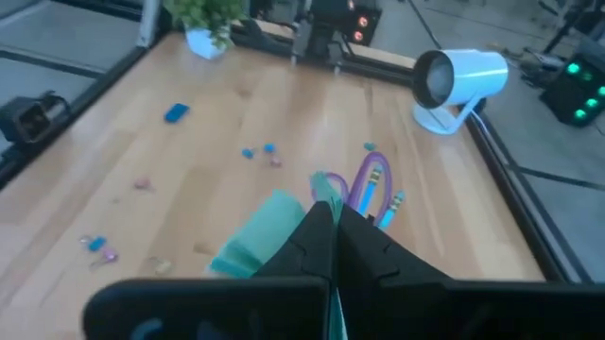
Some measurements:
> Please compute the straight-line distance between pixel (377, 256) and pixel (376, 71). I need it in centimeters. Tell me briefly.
A string stretched from pixel (377, 256) to pixel (376, 71) would measure 76 centimeters.
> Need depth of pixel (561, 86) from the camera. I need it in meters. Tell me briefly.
In camera coordinates, pixel (561, 86) has a depth of 3.20 meters.
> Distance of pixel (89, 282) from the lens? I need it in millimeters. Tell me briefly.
From the lens, pixel (89, 282) is about 303 millimeters away.
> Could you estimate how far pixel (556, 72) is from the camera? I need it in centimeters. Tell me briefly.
Pixel (556, 72) lies at roughly 358 centimeters from the camera.
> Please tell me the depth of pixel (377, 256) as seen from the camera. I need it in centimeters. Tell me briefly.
In camera coordinates, pixel (377, 256) has a depth of 7 centimeters.
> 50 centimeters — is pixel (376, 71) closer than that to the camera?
no
